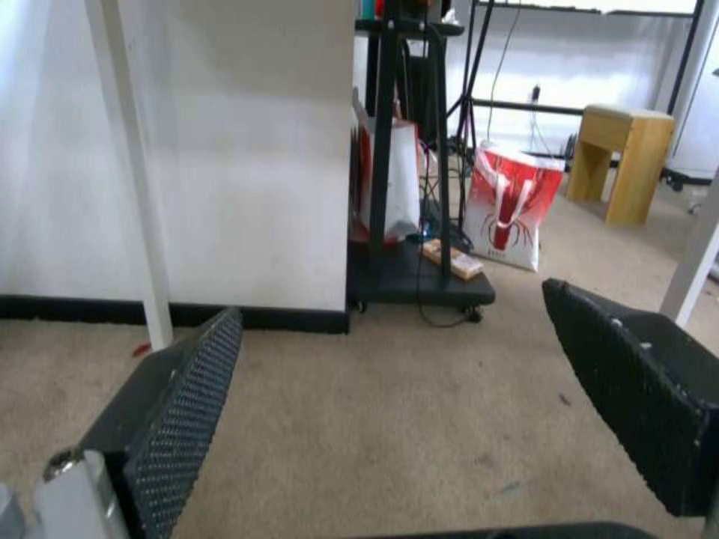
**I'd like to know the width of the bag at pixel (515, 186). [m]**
0.25 meters

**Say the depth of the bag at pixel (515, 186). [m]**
1.24 meters

